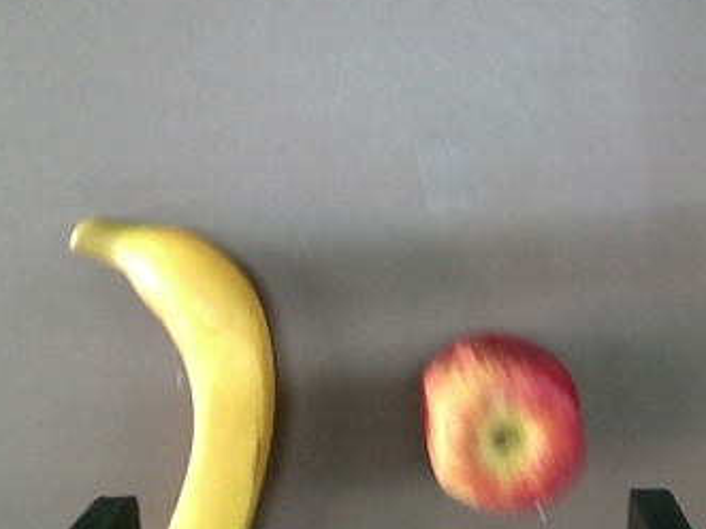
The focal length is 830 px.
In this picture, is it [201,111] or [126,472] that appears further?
[126,472]

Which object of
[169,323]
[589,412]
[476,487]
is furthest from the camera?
[589,412]

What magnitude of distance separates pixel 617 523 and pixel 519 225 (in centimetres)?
15.3

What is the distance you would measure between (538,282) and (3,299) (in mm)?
249

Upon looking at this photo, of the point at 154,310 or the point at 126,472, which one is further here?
the point at 126,472

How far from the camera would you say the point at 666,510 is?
0.14m

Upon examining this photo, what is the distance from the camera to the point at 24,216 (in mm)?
397

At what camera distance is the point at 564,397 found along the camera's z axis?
334 millimetres

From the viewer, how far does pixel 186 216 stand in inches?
15.41

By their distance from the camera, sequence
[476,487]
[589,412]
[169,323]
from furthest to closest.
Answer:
[589,412] > [169,323] > [476,487]

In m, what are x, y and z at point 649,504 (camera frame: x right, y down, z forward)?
(0.051, 0.041, 0.141)

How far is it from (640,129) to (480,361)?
0.439 ft

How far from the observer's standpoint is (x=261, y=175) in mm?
386

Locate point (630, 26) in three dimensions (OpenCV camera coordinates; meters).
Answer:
(0.128, -0.110, 0.364)

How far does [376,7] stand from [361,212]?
9.4 cm

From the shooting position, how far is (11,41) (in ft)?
1.27

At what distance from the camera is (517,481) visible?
33.3cm

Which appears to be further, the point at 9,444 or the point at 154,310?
the point at 9,444

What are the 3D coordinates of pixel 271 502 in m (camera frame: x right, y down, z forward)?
(-0.037, 0.112, 0.407)

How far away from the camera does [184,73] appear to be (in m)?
0.38

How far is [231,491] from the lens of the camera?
0.37 metres

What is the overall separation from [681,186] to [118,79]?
0.27 m

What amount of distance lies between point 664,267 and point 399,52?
0.16 meters
